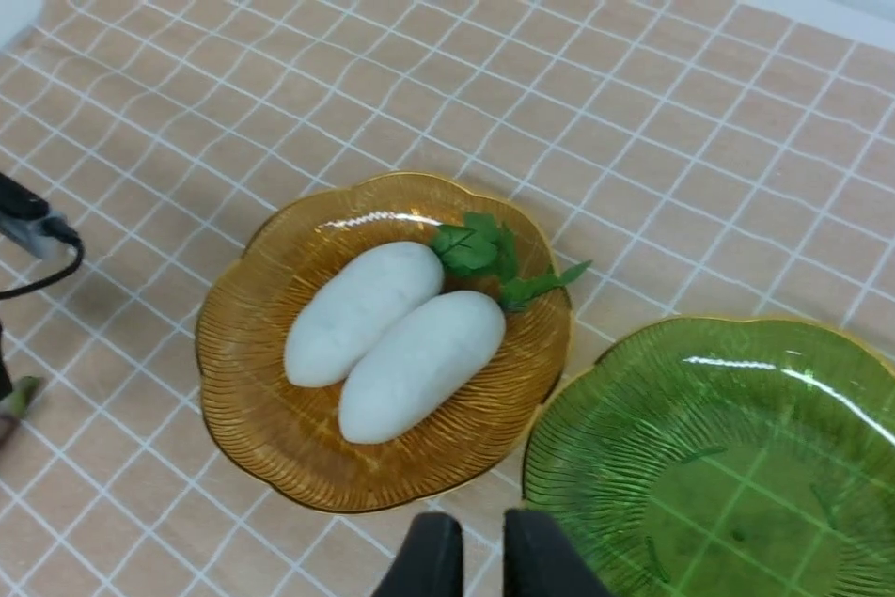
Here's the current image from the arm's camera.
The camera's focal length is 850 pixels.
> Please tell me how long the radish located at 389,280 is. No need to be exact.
It comes to about 11 centimetres.
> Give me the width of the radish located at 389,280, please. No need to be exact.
About 4 centimetres across.
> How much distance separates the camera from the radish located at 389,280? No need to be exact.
Approximately 49 centimetres.
